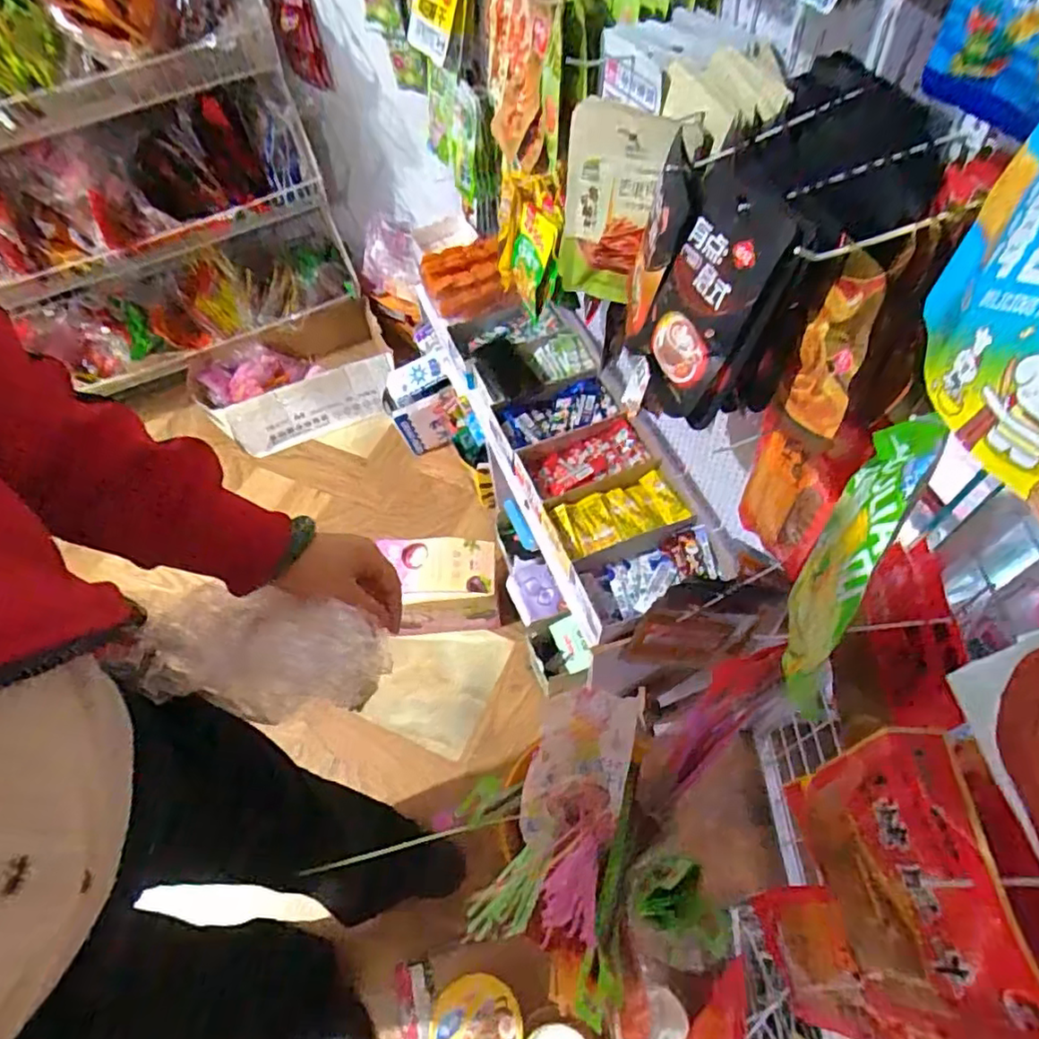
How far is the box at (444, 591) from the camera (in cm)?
130.3
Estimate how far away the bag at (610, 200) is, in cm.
61.7
